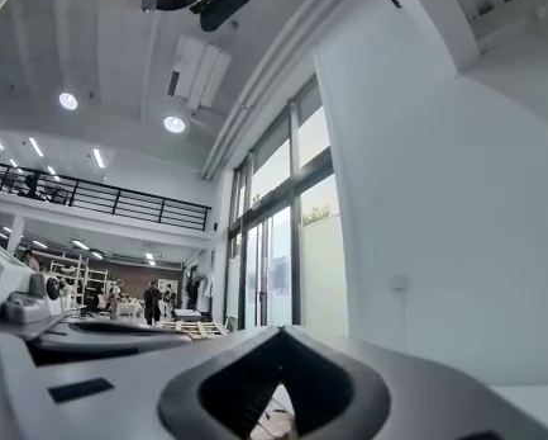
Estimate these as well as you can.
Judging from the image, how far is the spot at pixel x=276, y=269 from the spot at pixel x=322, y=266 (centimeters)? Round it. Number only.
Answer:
84
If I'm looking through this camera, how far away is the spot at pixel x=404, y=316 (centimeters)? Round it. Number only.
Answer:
84
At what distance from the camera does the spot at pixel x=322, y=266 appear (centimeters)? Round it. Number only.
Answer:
192
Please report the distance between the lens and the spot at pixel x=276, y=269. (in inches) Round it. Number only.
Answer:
102
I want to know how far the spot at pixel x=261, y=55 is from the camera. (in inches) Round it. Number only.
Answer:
121
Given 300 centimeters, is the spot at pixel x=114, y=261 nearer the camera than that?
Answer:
No
